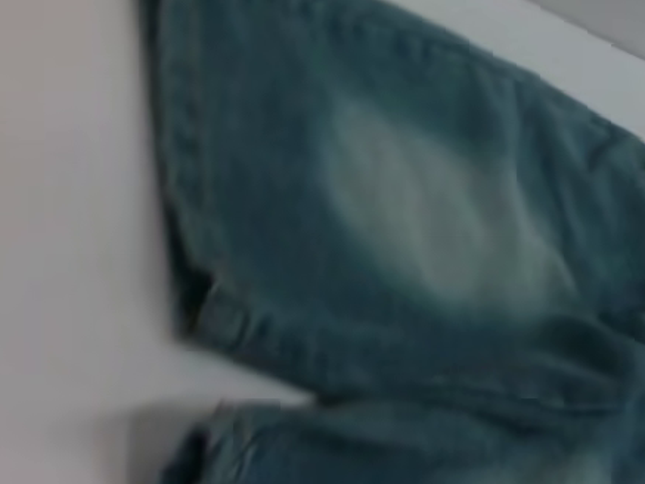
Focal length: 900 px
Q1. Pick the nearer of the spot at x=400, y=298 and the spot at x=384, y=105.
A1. I'd say the spot at x=400, y=298.

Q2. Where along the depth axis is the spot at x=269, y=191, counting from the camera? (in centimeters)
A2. The camera is 33.2 cm from the spot at x=269, y=191.

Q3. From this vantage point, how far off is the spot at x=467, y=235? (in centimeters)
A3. 41.6 cm, roughly.

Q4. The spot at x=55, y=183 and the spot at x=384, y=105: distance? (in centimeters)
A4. Roughly 18.6 cm.

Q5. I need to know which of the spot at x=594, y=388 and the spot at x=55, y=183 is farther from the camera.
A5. The spot at x=594, y=388 is farther.

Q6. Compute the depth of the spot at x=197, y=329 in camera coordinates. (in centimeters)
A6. About 27.1 cm from the camera.

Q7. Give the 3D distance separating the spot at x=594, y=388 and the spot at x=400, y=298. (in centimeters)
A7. Looks like 8.6 cm.

